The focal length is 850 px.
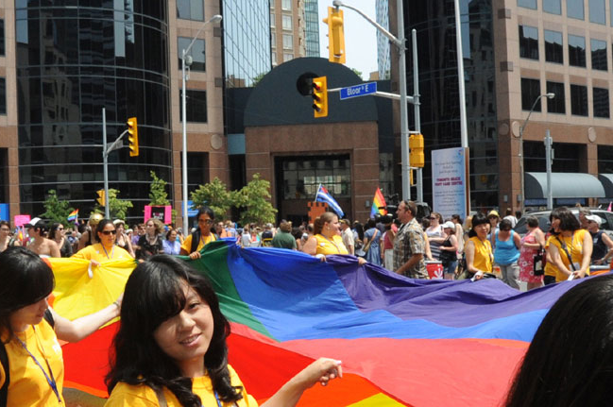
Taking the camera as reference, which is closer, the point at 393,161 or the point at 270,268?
the point at 270,268

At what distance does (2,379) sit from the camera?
3.67 meters

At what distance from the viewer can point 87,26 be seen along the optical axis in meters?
52.4

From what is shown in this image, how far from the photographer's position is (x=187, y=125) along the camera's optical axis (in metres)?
59.0

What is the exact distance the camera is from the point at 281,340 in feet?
22.8

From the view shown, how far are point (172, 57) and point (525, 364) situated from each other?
58274 millimetres

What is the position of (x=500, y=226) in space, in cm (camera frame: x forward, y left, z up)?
(1761, -387, -47)

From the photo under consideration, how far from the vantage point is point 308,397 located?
5.12 metres

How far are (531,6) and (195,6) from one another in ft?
74.6

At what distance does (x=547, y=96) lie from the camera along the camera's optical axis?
180 ft

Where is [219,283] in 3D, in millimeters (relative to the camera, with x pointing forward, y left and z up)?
(8444, 870, -804)

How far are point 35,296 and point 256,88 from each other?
58028 mm

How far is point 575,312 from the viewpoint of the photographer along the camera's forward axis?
4.71 ft

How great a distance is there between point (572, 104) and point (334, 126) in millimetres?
16654

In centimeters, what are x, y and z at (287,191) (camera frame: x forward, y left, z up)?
(6421, 147, 90)

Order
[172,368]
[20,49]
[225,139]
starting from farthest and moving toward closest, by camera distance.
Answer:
[225,139]
[20,49]
[172,368]

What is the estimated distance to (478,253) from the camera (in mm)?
15125

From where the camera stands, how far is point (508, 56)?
57.2 meters

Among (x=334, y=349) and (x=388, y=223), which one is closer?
(x=334, y=349)

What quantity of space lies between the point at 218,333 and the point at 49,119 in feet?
168

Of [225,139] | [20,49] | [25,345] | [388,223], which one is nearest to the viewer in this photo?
[25,345]

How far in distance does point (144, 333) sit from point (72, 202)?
50.4m

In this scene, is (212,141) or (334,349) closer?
(334,349)
